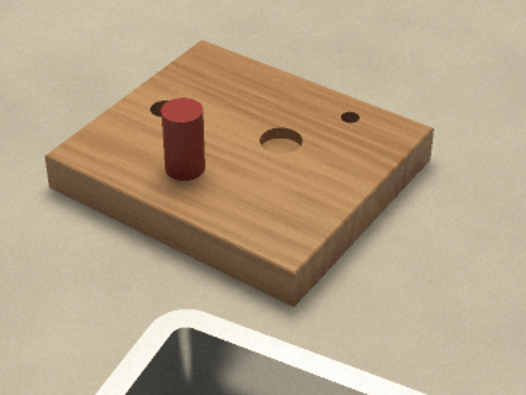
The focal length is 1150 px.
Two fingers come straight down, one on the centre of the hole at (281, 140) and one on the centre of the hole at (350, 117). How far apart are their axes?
2.6 centimetres.
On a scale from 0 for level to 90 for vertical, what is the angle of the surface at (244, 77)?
0 degrees.
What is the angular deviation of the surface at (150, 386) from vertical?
0 degrees.
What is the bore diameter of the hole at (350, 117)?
0.6 centimetres.
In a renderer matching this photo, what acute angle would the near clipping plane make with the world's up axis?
40 degrees.
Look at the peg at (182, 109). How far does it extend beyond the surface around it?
2.2 centimetres.
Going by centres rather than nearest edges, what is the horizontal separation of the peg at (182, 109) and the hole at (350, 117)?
5.9 centimetres.
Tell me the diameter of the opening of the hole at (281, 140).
1.4 centimetres.
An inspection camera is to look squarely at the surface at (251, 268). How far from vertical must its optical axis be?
90 degrees.
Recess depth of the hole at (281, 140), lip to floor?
0.4 centimetres.
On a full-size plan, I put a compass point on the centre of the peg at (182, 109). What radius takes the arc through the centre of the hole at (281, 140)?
3.3 centimetres.
